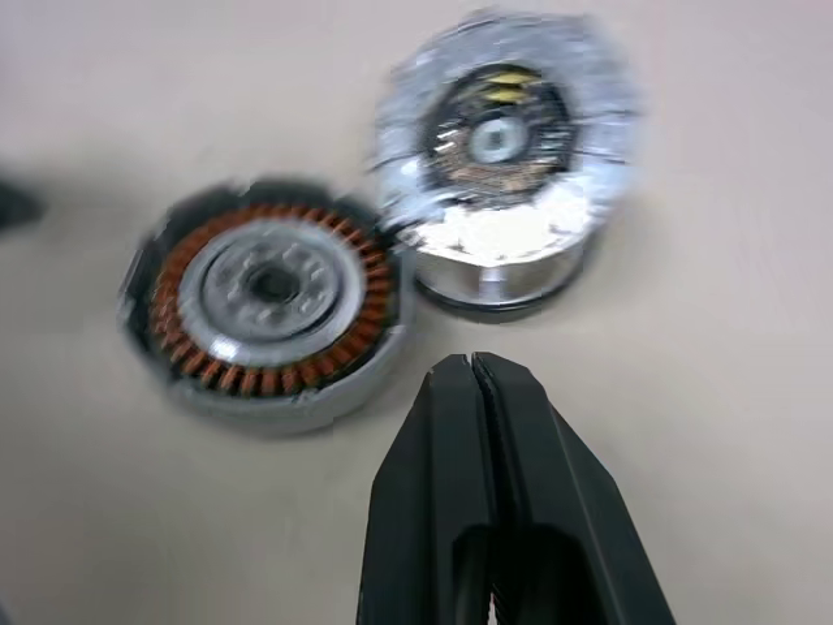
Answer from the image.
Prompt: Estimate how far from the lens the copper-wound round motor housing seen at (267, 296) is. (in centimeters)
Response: 16.7 centimeters

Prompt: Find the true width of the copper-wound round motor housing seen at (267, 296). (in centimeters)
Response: 9.1 centimeters

